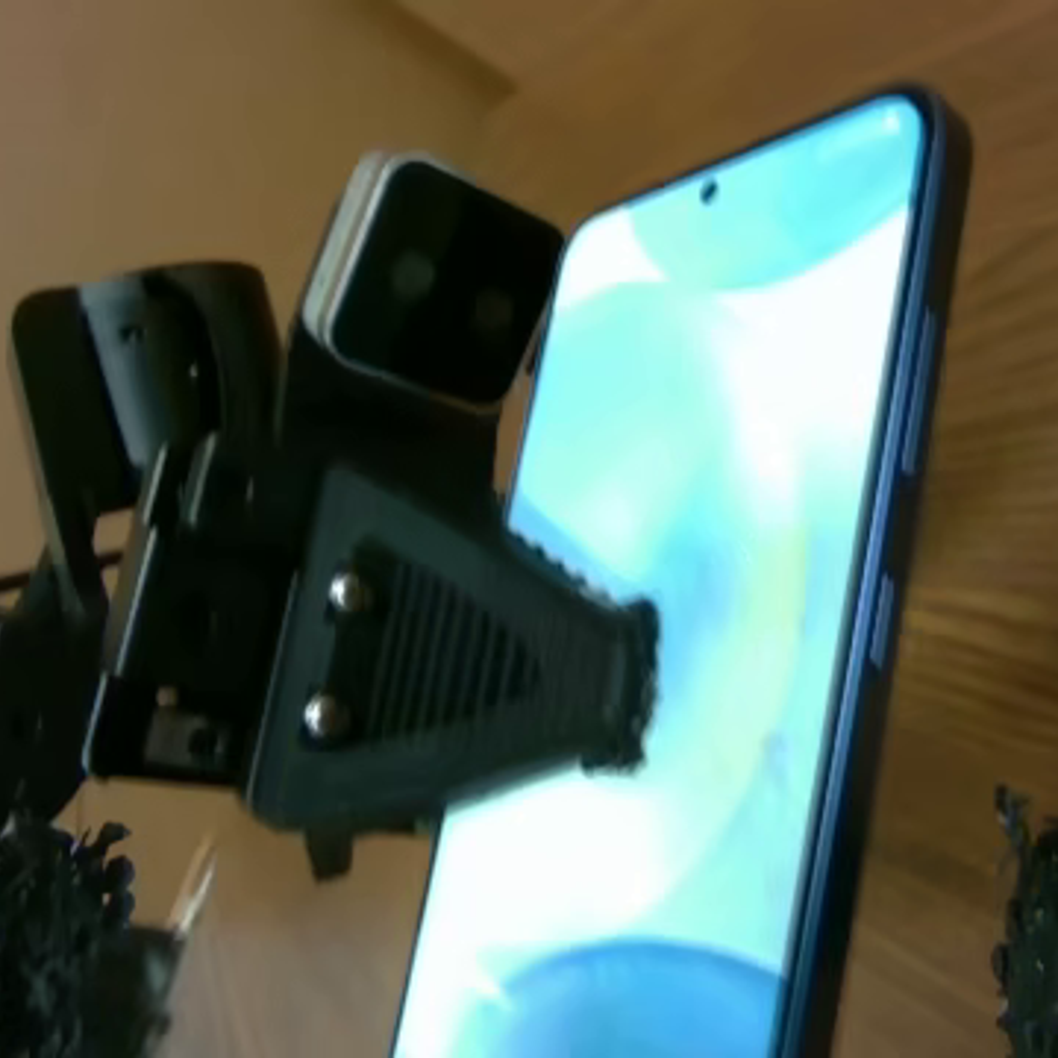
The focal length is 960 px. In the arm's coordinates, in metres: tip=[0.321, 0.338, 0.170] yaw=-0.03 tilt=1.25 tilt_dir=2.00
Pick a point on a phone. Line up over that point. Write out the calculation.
Phone: at (639, 894)
Where the gripper would land: (693, 900)
Error right in the image ≈ -0.009 m
Error up in the image ≈ 0.002 m
Image right, in the arm's axes = (cos(yaw), sin(yaw)) = (cos(-0.03), sin(-0.03)) = (1.000, -0.030)
Image up, in the arm's axes = (-sin(yaw), cos(yaw)) = (0.030, 1.000)
Move = error right × image right + error up × image up = -0.009 × (1.000, -0.030) + 0.002 × (0.030, 1.000) = (-0.009, 0.002) m
Target = tip + move = (0.321, 0.338) + (-0.009, 0.002) = (0.312, 0.340) m
Distance to move = √((-0.009)² + 0.002²) = 0.009 m
Lined up already (within 0.02 m)? 0.009 < 0.02, so yes
